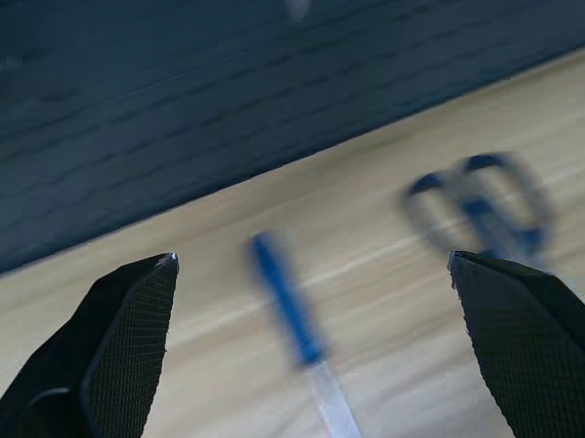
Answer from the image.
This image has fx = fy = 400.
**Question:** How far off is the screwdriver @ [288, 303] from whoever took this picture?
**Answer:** 25.2 centimeters

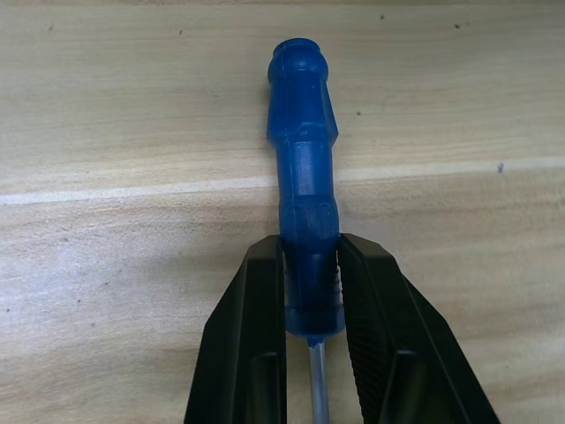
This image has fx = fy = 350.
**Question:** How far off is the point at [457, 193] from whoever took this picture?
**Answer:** 12.5 centimeters

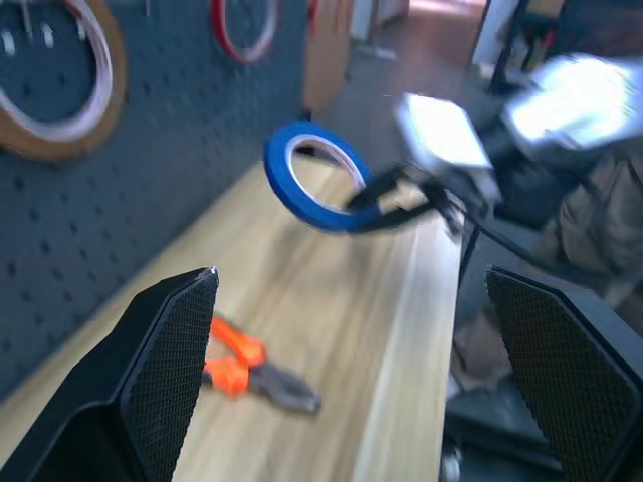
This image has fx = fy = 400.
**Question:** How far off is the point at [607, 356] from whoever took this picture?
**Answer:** 6.3 centimeters

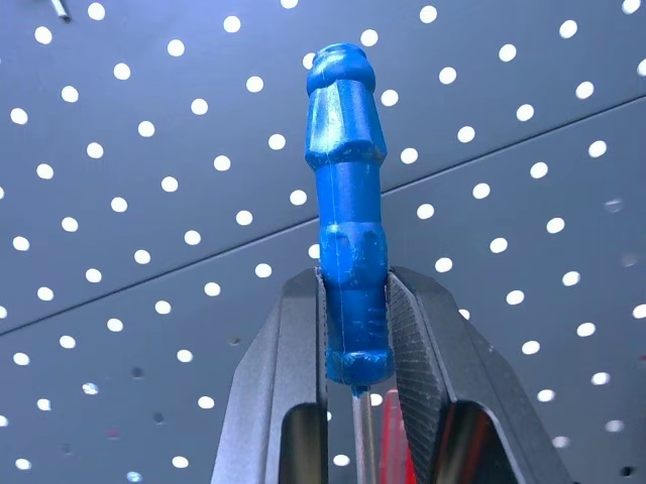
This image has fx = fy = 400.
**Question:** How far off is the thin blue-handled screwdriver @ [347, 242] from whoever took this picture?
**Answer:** 9.5 centimeters

